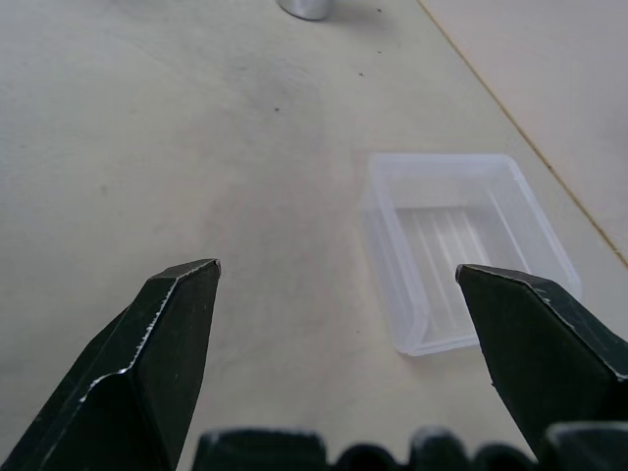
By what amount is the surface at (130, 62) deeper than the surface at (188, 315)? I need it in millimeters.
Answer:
169 mm.
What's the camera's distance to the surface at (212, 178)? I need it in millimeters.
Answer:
223 mm.
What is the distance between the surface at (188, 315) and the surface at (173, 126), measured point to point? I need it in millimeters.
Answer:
183 mm.
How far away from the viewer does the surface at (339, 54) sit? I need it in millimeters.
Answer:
316 mm.
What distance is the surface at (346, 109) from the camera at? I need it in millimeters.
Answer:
286 mm.
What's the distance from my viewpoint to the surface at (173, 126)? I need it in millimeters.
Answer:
233 mm.
